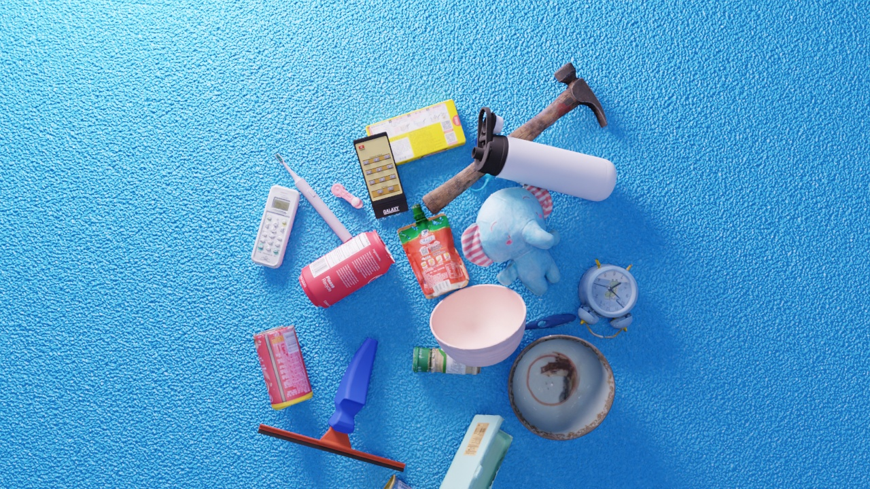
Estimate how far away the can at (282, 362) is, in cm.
99.4
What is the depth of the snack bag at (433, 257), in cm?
101.5
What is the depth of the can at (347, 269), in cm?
99.5
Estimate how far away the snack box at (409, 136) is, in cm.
102.6
